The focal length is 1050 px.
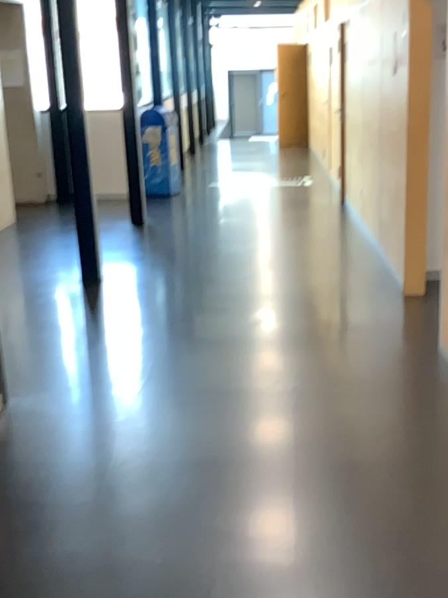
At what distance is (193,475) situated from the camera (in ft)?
13.8

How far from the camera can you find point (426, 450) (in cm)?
442

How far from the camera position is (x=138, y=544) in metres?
3.61

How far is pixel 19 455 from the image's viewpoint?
4.53 meters

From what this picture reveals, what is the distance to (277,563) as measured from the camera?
11.2 feet

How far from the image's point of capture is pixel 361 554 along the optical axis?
3.45 meters
